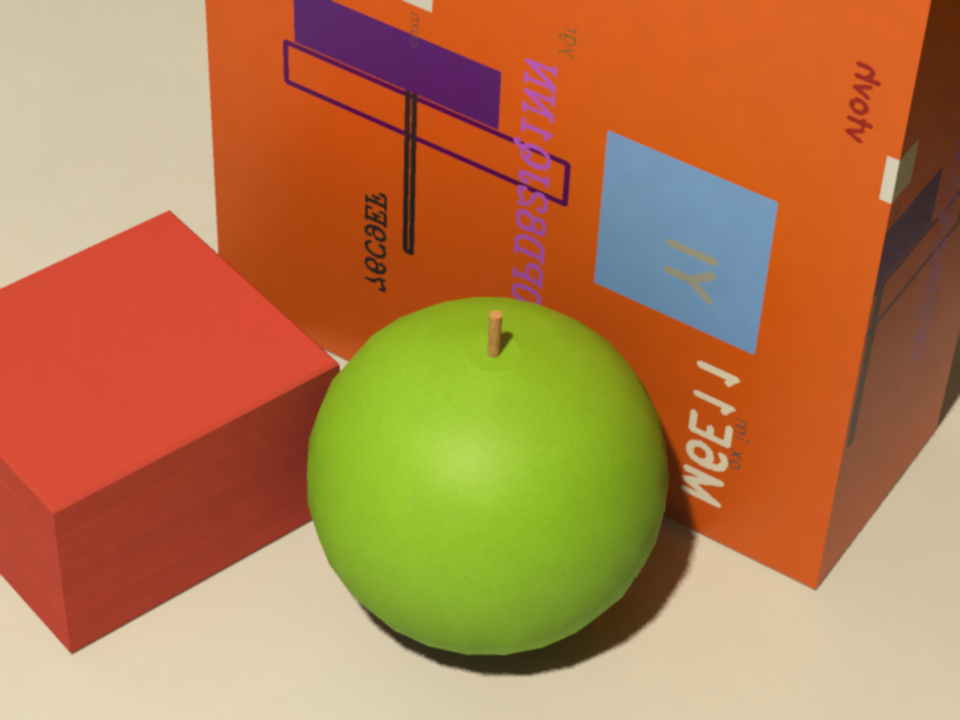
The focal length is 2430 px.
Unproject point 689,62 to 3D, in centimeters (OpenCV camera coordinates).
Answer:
(3.9, -5.6, 45.4)

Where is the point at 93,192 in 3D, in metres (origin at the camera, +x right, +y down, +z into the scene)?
(-0.097, -0.042, 0.609)

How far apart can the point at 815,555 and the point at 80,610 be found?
154 mm

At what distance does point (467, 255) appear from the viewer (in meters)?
0.52

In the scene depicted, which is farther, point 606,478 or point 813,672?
point 813,672

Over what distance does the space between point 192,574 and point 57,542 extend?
0.04m

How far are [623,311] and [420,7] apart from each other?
0.08 metres

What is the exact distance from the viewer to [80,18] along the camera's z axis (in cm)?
66.2

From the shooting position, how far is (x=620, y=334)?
0.51m

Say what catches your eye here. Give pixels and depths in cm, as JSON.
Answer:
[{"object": "box", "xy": [146, 426], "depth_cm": 48.8}]

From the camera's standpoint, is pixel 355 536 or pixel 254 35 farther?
pixel 254 35

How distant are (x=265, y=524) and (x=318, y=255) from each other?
0.07 meters

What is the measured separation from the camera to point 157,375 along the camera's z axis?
49.9cm

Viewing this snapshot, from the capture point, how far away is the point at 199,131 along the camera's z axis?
0.63 m

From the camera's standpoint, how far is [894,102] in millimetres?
432

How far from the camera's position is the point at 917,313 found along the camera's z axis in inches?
19.56

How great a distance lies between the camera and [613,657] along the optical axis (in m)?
0.51

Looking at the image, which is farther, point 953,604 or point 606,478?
point 953,604
